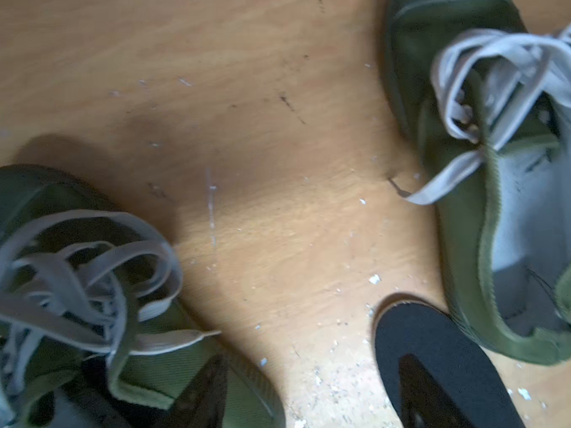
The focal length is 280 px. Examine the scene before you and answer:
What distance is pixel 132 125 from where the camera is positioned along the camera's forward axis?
0.218m

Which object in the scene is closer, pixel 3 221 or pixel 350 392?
pixel 3 221

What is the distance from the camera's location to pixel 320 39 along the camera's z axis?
0.696 feet

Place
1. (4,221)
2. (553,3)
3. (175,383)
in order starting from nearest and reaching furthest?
1. (175,383)
2. (4,221)
3. (553,3)

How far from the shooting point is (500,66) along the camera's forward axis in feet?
0.448

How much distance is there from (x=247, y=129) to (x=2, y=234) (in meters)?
0.163

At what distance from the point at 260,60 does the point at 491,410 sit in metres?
0.302

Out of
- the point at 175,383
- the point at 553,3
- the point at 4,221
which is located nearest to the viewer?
the point at 175,383

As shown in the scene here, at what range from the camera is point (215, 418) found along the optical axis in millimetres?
86

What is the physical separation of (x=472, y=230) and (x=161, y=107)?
222 mm

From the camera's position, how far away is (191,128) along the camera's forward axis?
0.216 metres

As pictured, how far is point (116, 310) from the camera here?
0.138m

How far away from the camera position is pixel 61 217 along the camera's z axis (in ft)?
0.468

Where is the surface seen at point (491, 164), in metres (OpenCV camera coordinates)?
(0.098, -0.022, 0.127)

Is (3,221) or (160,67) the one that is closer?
(3,221)

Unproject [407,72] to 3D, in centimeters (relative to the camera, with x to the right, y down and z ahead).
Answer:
(7.9, -8.6, 17.6)

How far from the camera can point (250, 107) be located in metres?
0.215

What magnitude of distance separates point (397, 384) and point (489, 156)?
0.168 m

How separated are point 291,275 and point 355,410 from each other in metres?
0.108

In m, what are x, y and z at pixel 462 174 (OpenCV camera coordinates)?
(0.092, -0.019, 0.140)

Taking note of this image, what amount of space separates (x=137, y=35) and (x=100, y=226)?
0.463 ft

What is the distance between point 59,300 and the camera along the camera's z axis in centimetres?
12.4
